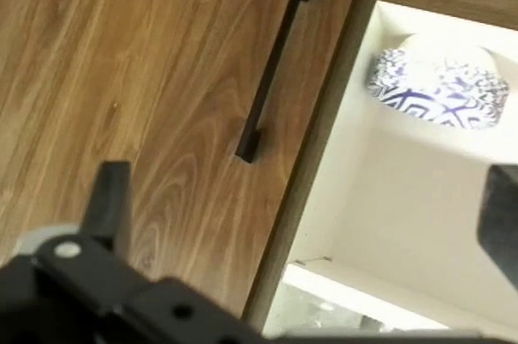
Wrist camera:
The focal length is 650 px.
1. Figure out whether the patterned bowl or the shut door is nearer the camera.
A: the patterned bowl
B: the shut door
A
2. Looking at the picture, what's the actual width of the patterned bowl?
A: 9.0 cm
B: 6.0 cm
A
